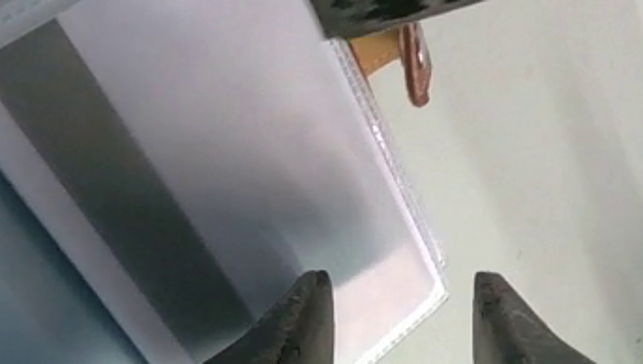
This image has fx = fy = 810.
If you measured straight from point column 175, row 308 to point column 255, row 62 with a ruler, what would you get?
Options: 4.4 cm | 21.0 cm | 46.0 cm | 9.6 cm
4.4 cm

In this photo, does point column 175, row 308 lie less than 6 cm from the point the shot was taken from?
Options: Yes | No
No

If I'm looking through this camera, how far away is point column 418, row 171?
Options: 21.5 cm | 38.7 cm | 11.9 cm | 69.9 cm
21.5 cm

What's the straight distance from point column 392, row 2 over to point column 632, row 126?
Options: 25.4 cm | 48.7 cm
25.4 cm

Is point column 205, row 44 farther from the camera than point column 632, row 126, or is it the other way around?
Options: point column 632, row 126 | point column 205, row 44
point column 632, row 126

